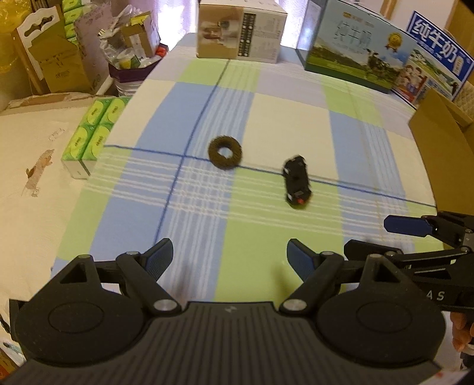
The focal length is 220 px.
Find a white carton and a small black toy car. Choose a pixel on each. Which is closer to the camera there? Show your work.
White carton: at (240, 38), depth ≈ 39.6 cm
Small black toy car: at (297, 183), depth ≈ 26.6 cm
Comparison: 26.6 < 39.6
Closer: small black toy car
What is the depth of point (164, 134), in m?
0.31
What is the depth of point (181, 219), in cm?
24.6
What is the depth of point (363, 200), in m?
0.28
